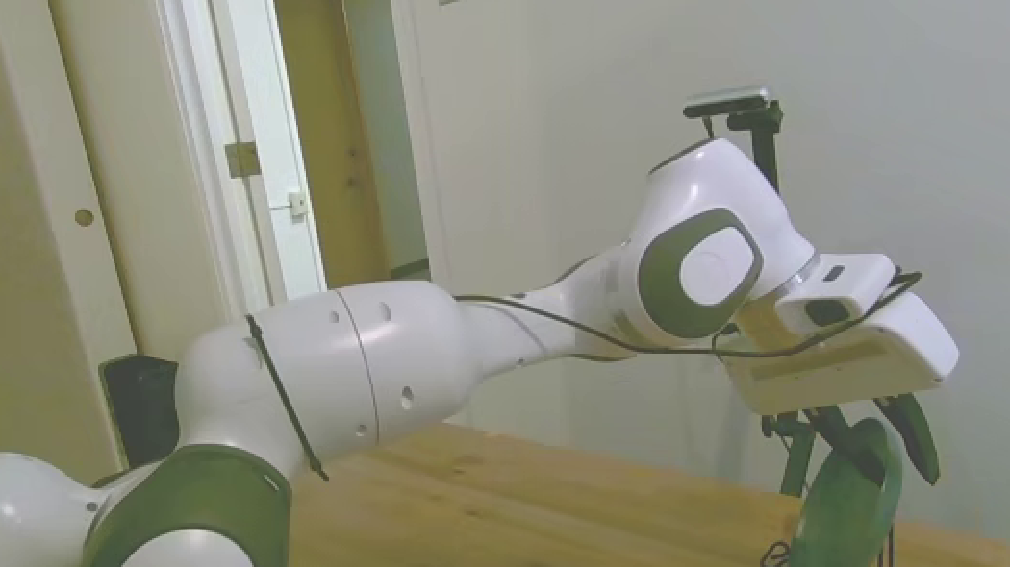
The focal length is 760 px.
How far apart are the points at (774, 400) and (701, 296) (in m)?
0.20
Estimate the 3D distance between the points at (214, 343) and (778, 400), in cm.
49.2
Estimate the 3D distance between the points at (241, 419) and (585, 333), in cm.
31.0
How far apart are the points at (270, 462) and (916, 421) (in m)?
0.50
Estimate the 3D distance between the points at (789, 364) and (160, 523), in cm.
51.3
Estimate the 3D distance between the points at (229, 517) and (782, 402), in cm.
49.9
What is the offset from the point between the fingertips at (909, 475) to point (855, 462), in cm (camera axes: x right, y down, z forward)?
-3.6, -0.8, 2.1
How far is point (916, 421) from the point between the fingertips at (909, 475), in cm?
7.1
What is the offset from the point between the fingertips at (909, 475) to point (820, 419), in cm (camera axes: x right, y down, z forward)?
-6.8, -4.6, 2.0
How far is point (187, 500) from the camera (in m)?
0.39
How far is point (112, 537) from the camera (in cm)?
37.4
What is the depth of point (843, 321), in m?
0.57
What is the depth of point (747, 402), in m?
0.72
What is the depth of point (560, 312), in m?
0.65
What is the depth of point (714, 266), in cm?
55.3
